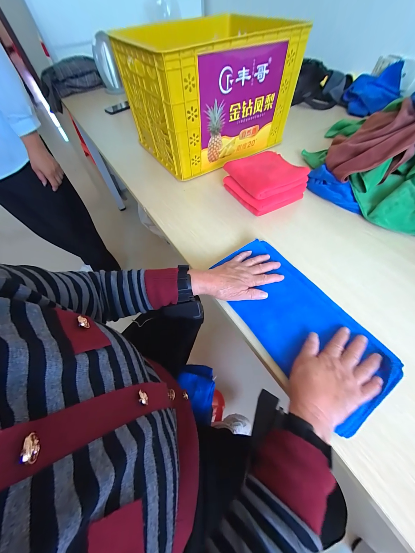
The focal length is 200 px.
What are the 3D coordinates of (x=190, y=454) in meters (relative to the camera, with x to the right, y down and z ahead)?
(-0.028, 0.300, 0.330)

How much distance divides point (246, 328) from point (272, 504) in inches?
8.42

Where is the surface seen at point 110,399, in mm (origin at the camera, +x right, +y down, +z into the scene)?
(-89, 113, 180)

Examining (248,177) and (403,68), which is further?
(403,68)

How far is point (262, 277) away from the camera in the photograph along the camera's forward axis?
39.5 centimetres

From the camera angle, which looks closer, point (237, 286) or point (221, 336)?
point (237, 286)

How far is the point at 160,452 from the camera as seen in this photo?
0.177m

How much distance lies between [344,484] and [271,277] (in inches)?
41.90

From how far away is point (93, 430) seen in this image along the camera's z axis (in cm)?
15.6

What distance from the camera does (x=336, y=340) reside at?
32.4cm

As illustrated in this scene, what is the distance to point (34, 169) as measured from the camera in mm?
737

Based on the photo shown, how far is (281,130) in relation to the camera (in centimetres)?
77.1

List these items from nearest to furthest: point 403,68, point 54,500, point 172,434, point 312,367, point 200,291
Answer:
point 54,500 < point 172,434 < point 312,367 < point 200,291 < point 403,68

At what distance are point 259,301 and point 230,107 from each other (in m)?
0.573

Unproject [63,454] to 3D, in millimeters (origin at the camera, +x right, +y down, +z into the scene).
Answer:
(-100, 123, 136)

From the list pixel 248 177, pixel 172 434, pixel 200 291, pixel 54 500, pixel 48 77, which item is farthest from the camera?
pixel 48 77

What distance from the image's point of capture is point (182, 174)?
25.24 inches

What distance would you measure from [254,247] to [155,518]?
41.7cm

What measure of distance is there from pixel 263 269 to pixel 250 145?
563 millimetres

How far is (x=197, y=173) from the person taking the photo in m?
0.661

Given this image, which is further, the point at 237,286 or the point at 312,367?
the point at 237,286

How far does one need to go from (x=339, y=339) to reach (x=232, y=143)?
65.7 cm

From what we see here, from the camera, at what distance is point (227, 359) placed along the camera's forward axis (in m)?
1.049
